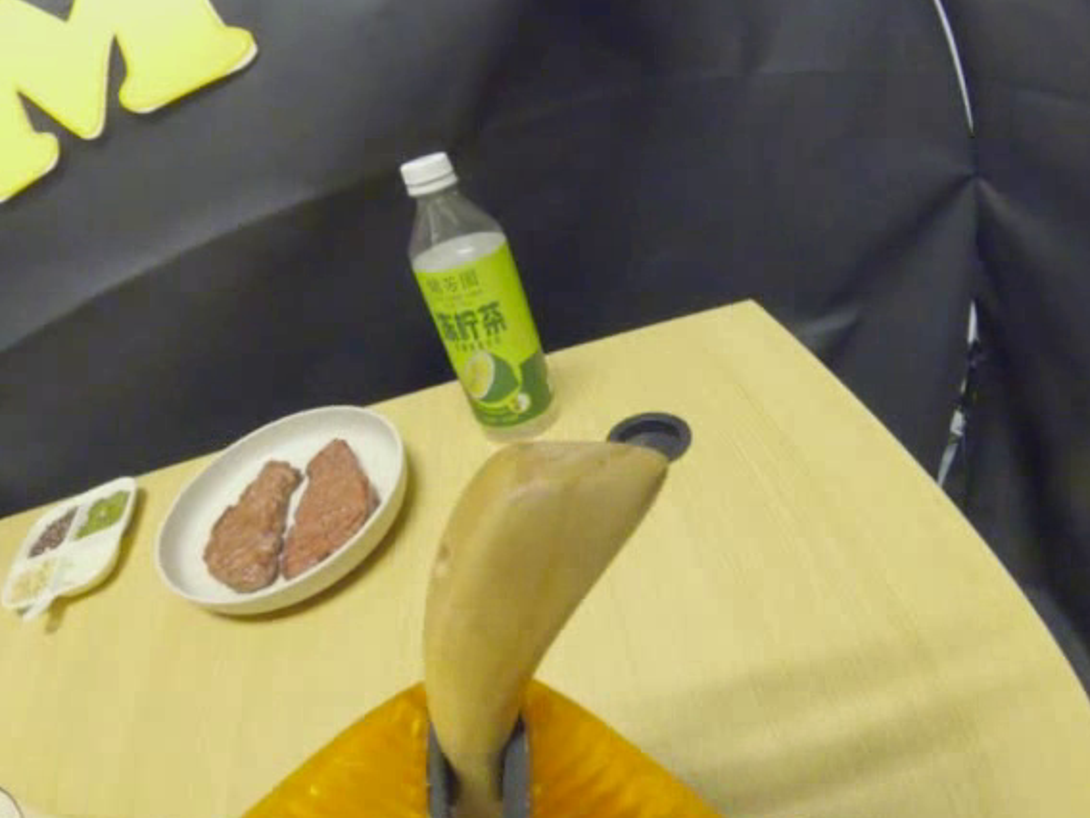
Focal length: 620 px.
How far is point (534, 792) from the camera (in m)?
0.092
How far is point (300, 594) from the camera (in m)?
0.345
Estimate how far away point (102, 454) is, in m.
0.674
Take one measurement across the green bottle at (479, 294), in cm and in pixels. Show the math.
Physical size ≈ 5.8 cm
Endpoints: (430, 311), (519, 281)
Size in pixels = √((519 - 430)² + (311 - 281)²) = 94 px
